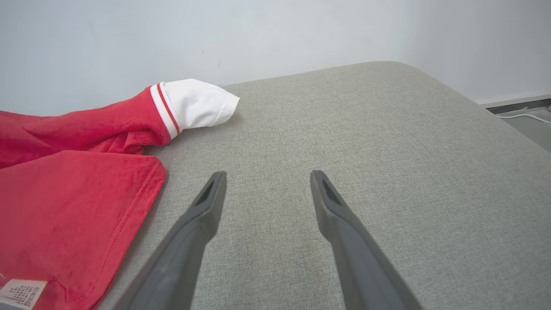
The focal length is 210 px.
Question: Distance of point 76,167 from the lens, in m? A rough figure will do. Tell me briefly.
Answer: Point 76,167 has a depth from the camera of 0.19 meters.

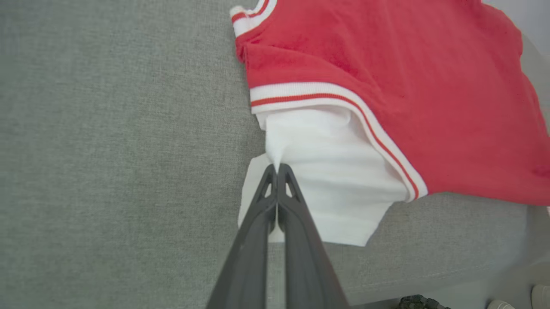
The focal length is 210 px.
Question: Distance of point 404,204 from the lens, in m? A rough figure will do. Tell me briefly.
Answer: Point 404,204 has a depth from the camera of 0.17 meters.

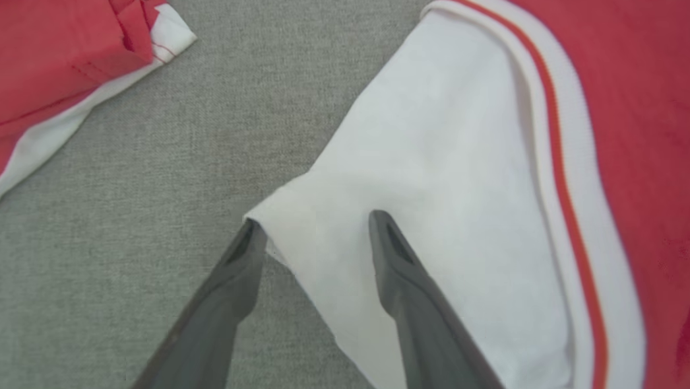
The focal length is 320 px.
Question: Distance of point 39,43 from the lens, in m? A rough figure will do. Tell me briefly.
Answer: Point 39,43 has a depth from the camera of 0.10 meters.

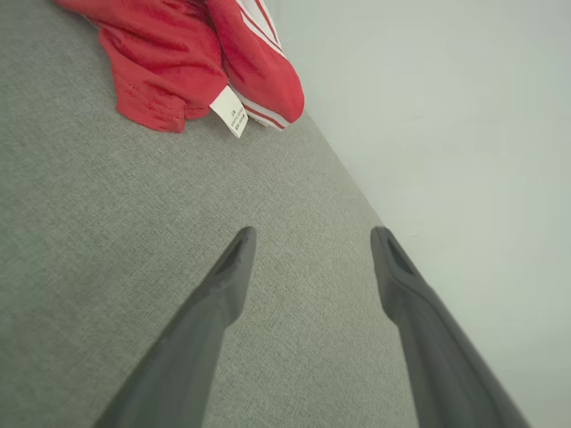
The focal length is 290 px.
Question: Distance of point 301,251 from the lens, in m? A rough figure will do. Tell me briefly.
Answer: Point 301,251 has a depth from the camera of 0.25 meters.

